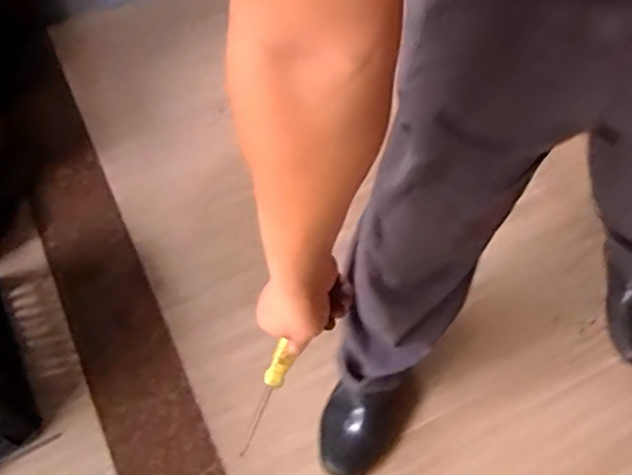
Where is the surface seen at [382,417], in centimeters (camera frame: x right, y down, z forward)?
(10.6, 28.4, 99.9)

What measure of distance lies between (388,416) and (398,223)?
1.468ft

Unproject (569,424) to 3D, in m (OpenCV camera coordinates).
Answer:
(0.415, 0.307, 1.023)

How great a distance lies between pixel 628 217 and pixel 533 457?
0.439m

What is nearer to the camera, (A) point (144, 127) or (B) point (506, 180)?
(B) point (506, 180)

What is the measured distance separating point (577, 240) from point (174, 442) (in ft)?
2.642

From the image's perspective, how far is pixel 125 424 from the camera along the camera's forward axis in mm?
1050

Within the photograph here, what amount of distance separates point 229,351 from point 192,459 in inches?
7.24

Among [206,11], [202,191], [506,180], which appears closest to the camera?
[506,180]

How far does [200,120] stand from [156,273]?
1.280 feet

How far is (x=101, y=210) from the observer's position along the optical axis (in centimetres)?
131.5

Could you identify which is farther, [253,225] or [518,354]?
[253,225]

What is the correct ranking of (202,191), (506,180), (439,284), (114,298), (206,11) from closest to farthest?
(506,180)
(439,284)
(114,298)
(202,191)
(206,11)

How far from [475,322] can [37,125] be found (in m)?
0.990

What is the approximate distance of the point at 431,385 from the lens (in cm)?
105.8

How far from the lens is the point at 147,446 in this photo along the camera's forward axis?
103.6 centimetres

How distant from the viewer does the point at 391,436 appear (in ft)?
3.324

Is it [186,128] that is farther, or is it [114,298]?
[186,128]

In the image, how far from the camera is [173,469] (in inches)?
40.06

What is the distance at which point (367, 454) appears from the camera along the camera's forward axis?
0.985 m

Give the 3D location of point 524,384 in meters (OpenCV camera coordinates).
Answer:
(0.352, 0.247, 1.057)

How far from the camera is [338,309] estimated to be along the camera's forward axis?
59.8 cm

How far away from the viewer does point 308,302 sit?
538mm
